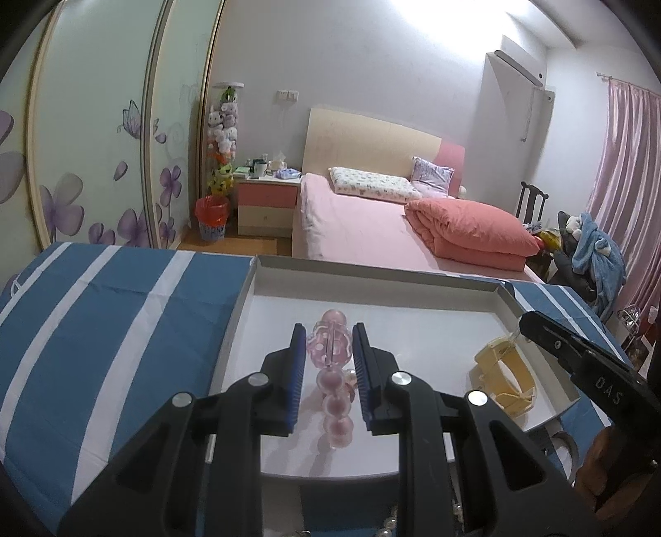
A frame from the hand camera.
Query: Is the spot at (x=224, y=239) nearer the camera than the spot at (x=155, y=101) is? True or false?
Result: False.
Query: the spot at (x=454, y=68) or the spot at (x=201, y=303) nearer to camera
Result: It looks like the spot at (x=201, y=303) is nearer.
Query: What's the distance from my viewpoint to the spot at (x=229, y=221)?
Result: 1.91m.
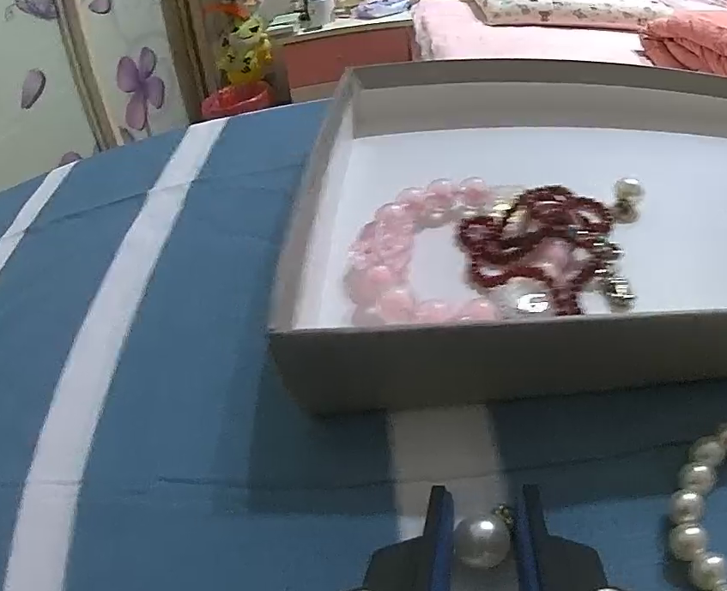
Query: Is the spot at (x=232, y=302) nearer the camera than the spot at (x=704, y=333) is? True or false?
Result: False.
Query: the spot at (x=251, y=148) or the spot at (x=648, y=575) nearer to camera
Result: It looks like the spot at (x=648, y=575) is nearer.
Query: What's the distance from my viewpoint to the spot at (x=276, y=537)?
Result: 0.12m.
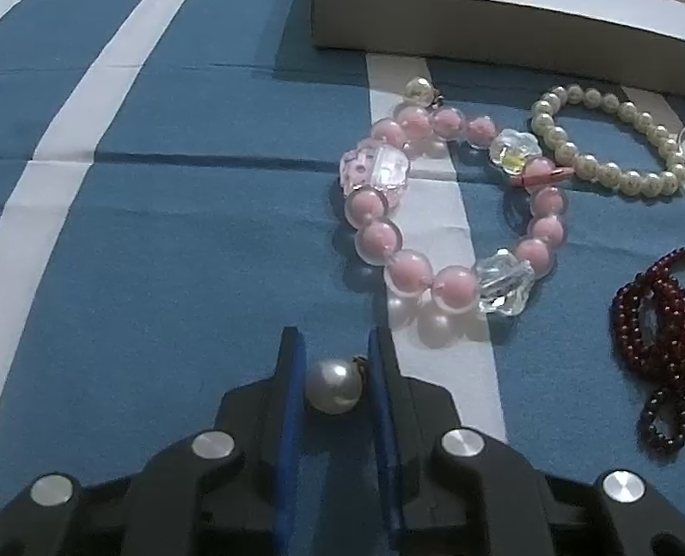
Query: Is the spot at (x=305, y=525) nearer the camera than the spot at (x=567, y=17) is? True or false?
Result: True.
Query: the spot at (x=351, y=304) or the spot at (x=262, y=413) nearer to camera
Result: It looks like the spot at (x=262, y=413) is nearer.
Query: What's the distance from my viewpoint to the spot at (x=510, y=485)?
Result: 0.07m.
